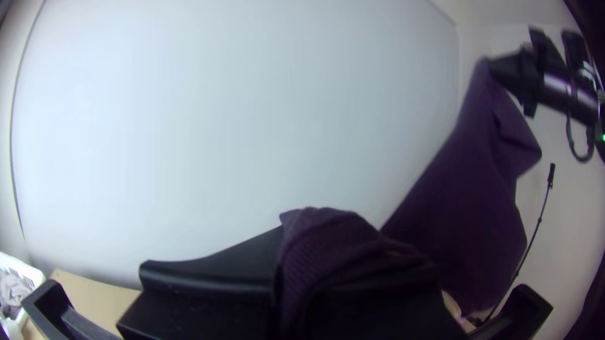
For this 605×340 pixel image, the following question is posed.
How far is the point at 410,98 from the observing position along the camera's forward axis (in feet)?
2.210

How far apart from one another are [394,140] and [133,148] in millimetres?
799

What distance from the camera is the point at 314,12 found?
0.510 m

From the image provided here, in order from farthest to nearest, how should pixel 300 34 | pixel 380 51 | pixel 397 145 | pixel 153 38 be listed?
pixel 397 145, pixel 380 51, pixel 300 34, pixel 153 38

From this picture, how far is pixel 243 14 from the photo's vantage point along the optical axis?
1.502 feet

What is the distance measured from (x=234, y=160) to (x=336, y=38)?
1.524 ft

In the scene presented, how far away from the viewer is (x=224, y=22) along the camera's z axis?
1.477ft

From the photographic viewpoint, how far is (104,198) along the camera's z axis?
17.32 inches

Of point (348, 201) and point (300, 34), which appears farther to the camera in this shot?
point (348, 201)

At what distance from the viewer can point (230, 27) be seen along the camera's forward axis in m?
0.458

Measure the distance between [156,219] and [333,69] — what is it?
0.644m

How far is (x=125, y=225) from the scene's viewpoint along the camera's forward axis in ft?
1.544

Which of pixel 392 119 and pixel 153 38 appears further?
pixel 392 119

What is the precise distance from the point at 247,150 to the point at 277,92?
6.69 inches

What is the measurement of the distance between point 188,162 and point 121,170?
19.5cm

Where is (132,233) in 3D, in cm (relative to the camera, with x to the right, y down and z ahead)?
(-43.5, 16.6, 48.1)

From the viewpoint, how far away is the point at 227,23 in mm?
453

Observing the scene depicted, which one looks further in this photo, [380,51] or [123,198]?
[380,51]

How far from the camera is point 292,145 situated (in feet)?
1.883

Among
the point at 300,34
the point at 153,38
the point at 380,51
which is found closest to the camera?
the point at 153,38

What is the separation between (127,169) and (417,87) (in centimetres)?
98.9

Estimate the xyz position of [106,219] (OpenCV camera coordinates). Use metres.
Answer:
(-0.514, 0.129, 0.448)

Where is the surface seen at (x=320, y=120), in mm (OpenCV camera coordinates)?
(92, -148, 583)
